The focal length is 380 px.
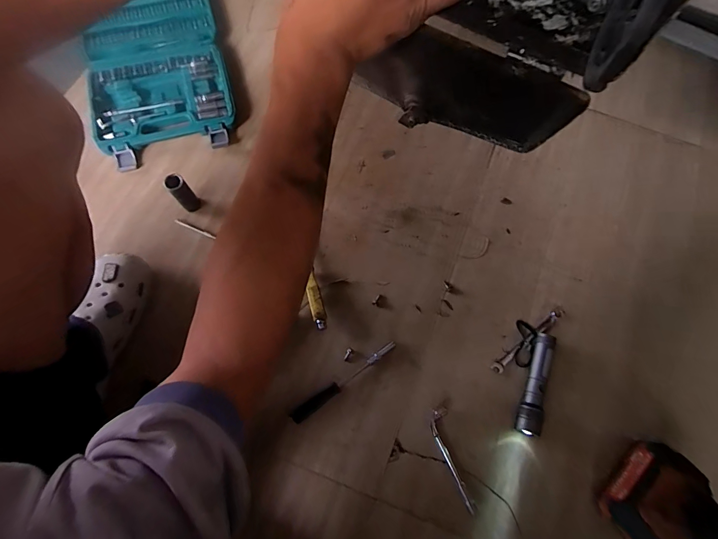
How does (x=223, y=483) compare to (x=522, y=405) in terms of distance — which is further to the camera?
(x=522, y=405)

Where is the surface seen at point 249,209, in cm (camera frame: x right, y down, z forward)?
(-7.8, -4.3, 27.1)

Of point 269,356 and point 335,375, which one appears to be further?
point 335,375

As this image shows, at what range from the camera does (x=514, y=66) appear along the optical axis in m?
0.278

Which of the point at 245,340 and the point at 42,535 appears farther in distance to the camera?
the point at 245,340

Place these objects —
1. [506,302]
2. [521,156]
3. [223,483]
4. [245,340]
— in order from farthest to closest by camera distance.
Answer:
[521,156] → [506,302] → [245,340] → [223,483]

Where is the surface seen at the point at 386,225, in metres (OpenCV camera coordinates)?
(0.047, -0.076, 0.647)

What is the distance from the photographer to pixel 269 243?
265mm

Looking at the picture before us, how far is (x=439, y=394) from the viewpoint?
550 millimetres

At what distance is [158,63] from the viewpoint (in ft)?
2.256

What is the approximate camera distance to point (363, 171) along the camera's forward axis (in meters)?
0.670

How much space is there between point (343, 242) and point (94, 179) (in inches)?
17.17

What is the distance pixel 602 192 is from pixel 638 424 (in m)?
0.383

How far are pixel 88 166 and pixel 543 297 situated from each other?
0.780m

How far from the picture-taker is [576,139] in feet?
2.308

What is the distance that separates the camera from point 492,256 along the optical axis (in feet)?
2.043

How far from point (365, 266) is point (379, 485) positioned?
1.034 ft

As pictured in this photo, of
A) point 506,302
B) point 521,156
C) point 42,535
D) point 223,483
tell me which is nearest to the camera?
point 42,535

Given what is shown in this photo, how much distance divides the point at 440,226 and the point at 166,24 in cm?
64.1

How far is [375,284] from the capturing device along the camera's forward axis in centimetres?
61.0

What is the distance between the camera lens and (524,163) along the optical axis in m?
0.680

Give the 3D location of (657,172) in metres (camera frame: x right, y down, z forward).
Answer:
(0.532, -0.173, 0.677)

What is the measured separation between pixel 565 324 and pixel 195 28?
2.758ft
